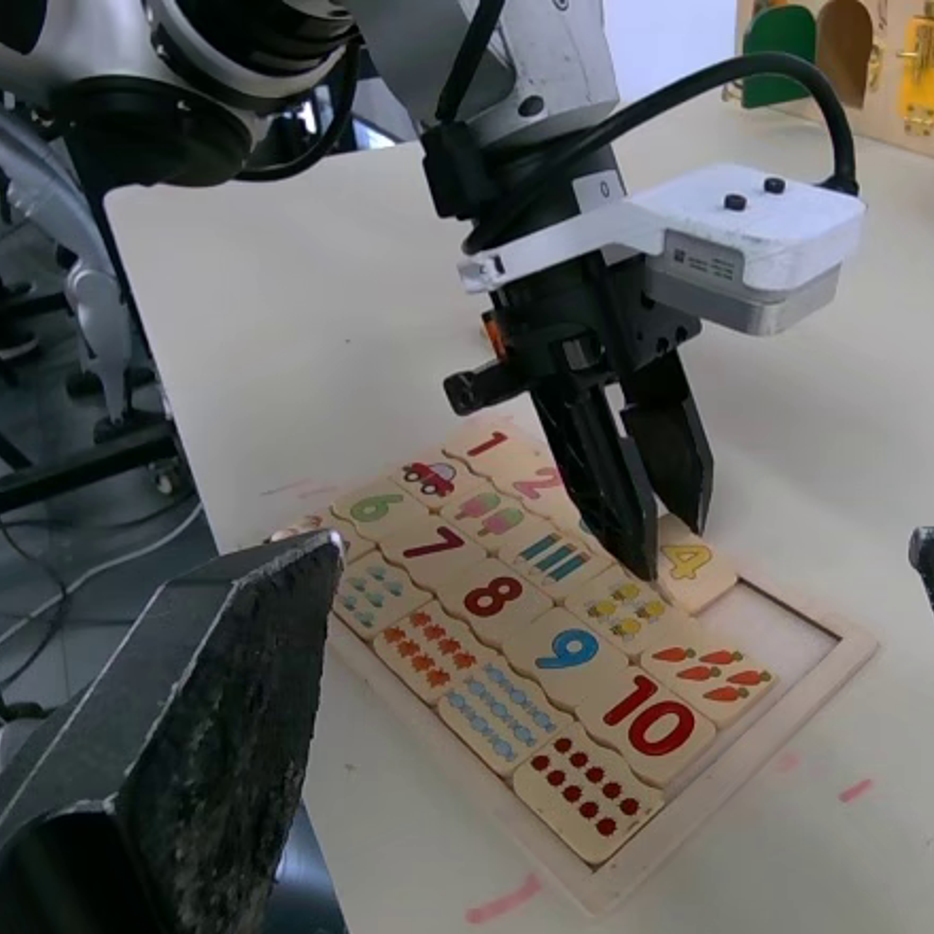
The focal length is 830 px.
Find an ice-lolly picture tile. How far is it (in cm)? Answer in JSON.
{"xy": [574, 784], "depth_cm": 23.0}
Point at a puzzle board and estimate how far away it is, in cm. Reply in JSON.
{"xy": [597, 701], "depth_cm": 25.1}
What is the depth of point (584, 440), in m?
0.261
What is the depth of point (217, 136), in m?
0.303
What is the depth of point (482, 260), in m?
0.234
